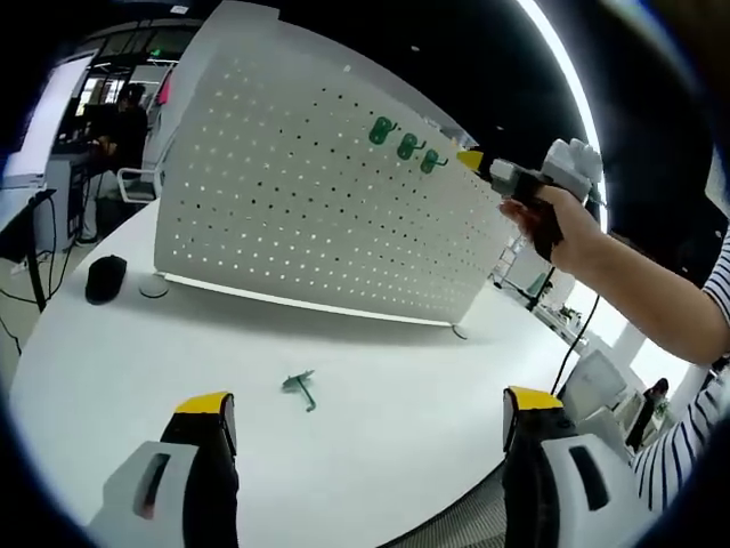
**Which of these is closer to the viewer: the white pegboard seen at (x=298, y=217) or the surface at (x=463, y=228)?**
the white pegboard seen at (x=298, y=217)

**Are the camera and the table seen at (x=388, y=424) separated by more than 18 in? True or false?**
false

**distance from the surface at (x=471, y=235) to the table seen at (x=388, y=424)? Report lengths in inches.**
around 16.2 in

